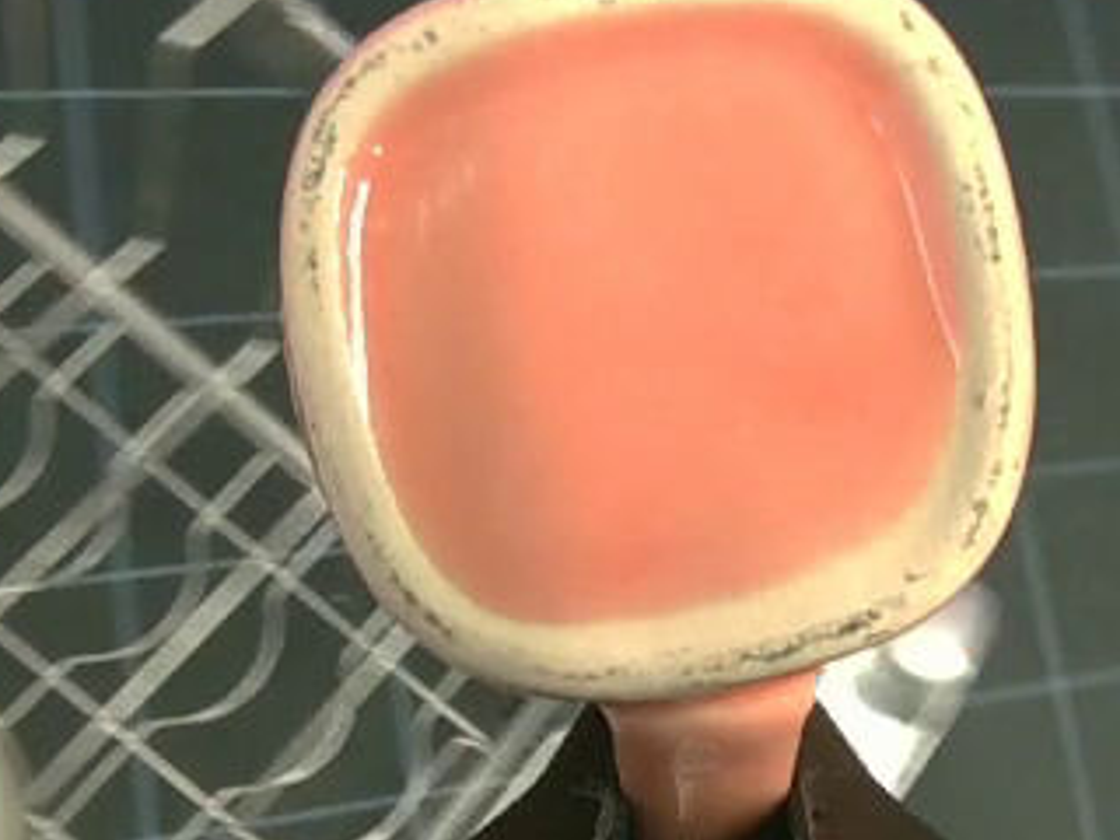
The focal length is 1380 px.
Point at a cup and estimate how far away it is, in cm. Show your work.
Location: (656, 274)
Edge pixels: (386, 25), (938, 606)
Apparent size = √((938 − 386)² + (606 − 25)²) = 801 px
True size ≈ 4.9 cm
Distance from the camera = focal length × true size ÷ apparent size = 1380 × 4.9 ÷ 801 = 8.4 cm
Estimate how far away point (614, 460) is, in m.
0.085
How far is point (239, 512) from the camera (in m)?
0.544
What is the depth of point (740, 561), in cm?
8.7
